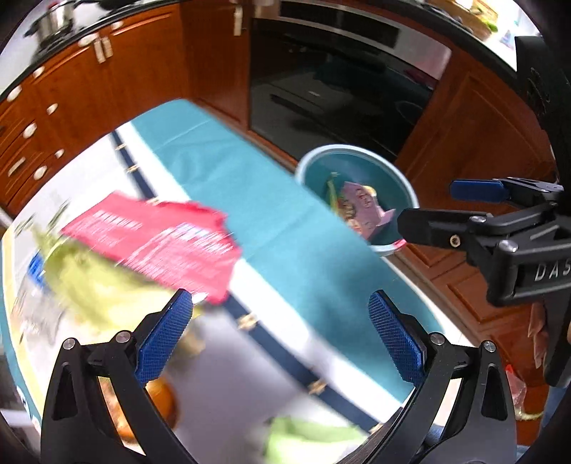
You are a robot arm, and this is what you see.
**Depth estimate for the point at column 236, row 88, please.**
75.9 centimeters

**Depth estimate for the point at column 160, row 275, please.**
14.2 centimeters

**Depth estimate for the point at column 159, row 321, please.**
7.5 centimeters

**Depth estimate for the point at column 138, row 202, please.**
22.4 centimeters

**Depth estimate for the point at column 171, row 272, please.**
14.6 centimeters

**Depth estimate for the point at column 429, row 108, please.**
34.4 centimeters

